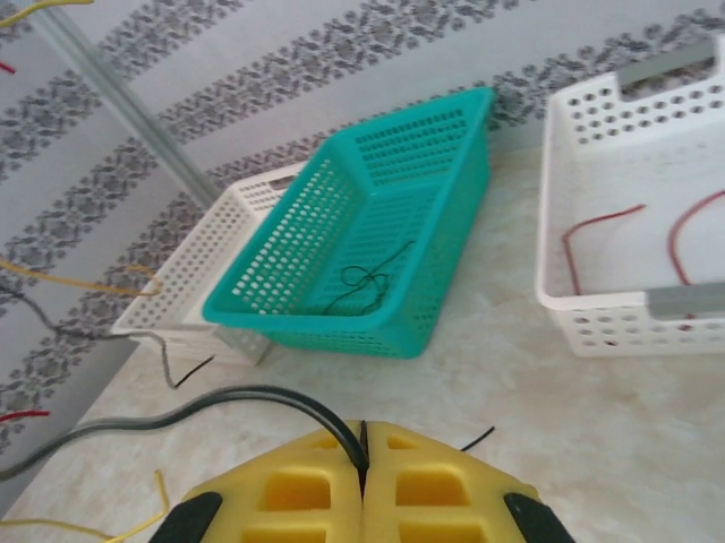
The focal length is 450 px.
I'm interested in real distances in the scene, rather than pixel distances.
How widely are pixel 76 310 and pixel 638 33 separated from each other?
0.860 meters

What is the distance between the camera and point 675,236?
37.3 cm

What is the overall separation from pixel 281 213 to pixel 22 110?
47.4 centimetres

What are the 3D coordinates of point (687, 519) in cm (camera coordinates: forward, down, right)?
(25.0, 13.8, 18.3)

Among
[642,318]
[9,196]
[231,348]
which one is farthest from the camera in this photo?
[9,196]

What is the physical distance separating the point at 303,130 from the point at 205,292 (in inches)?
12.35

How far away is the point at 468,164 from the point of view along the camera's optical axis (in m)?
0.475

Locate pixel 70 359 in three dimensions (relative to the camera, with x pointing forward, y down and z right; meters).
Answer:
(0.724, 0.136, -0.479)

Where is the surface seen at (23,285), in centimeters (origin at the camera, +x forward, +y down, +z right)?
(67.8, 1.4, -52.3)

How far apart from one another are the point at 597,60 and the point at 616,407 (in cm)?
36.6

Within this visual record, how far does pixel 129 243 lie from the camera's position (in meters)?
0.808

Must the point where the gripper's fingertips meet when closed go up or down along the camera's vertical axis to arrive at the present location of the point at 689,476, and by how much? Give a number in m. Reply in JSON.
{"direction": "down", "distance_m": 0.084}

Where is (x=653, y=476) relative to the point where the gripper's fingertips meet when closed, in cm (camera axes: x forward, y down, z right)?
(17.8, 8.8, 17.8)

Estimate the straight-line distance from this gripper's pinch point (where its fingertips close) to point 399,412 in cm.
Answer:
31.7

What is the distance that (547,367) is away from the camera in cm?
35.5

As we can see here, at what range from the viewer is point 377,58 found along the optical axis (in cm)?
56.7

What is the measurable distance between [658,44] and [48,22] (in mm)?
855

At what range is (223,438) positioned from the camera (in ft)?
1.598

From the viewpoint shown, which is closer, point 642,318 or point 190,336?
point 642,318

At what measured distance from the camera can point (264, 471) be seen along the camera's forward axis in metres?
0.071

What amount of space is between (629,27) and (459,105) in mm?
183

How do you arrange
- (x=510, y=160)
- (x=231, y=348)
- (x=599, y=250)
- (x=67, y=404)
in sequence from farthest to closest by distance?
(x=67, y=404), (x=510, y=160), (x=231, y=348), (x=599, y=250)

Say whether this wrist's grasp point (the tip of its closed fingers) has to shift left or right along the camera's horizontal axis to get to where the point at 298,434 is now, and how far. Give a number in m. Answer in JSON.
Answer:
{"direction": "left", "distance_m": 0.064}

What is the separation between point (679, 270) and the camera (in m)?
0.351

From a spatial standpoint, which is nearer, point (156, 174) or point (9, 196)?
point (9, 196)

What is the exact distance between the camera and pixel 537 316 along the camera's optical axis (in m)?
0.393

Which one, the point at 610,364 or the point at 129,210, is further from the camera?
the point at 129,210
